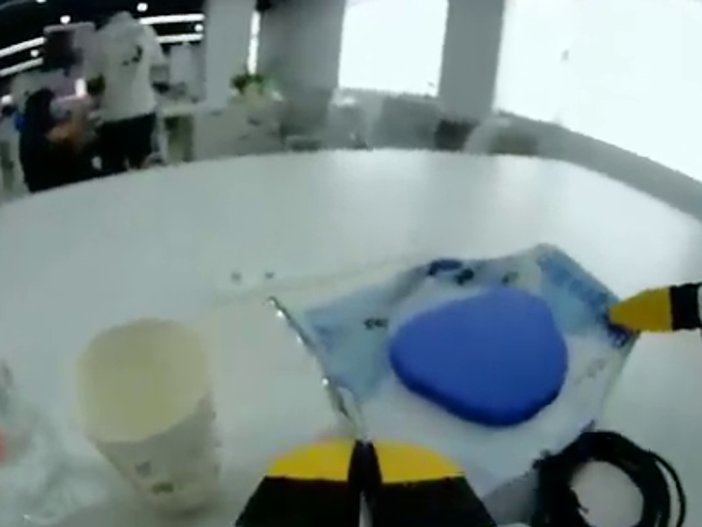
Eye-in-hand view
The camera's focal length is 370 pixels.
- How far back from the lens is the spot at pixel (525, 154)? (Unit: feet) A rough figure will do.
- 8 feet
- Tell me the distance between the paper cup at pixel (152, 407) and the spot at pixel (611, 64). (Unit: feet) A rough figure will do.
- 9 feet
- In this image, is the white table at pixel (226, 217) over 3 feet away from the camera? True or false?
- false
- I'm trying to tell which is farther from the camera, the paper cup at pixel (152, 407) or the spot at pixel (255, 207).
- the spot at pixel (255, 207)
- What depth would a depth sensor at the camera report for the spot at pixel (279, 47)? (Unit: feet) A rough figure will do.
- 17 feet
